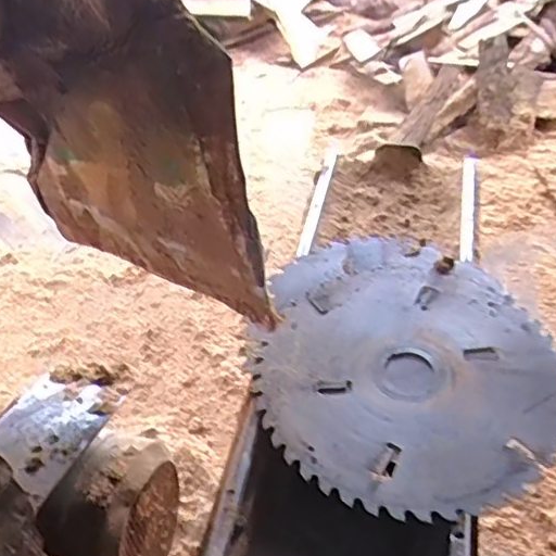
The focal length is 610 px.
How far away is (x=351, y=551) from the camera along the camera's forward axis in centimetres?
73.7

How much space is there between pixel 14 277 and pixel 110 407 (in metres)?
1.627

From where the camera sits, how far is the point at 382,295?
1003mm

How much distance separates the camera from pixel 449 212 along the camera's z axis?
1.219m

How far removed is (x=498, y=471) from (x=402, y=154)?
2.609 feet

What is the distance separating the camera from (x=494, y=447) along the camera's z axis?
0.787 meters

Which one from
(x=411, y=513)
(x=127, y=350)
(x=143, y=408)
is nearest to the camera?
(x=411, y=513)

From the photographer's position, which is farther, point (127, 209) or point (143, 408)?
point (143, 408)

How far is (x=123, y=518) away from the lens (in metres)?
0.927

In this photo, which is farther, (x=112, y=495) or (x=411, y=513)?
(x=112, y=495)

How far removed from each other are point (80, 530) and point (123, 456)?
0.421 ft

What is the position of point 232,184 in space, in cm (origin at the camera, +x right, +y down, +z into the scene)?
(-5.8, -12.0, 78.8)

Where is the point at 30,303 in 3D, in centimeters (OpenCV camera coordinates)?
(-91.1, 9.5, 225.0)

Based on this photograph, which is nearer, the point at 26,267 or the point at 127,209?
the point at 127,209

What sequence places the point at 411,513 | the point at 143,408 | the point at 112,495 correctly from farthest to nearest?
the point at 143,408, the point at 112,495, the point at 411,513

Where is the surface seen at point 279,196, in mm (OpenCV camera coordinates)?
(7, -357, 2685)

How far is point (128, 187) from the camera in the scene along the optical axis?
0.885m

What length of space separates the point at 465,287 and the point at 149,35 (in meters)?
0.624

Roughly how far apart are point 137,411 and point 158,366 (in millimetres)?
188

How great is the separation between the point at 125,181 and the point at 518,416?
0.639 m

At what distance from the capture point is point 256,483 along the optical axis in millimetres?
783

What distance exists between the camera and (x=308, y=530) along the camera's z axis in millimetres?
747

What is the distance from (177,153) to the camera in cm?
79.0
